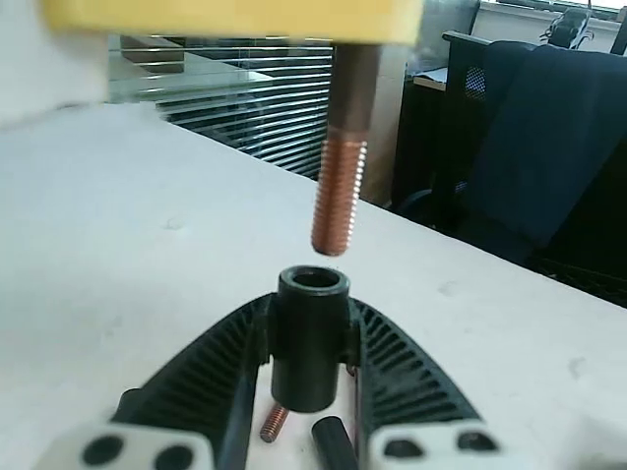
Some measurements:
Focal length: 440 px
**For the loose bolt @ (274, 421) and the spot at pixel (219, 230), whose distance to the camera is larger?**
spot at pixel (219, 230)

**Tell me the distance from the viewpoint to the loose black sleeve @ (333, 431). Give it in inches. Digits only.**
9.3

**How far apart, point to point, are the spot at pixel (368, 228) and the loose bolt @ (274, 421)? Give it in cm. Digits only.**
26.6

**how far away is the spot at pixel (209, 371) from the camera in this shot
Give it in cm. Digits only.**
9.6

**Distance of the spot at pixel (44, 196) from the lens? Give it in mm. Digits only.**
426

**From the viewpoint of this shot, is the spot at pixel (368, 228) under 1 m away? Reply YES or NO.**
YES.

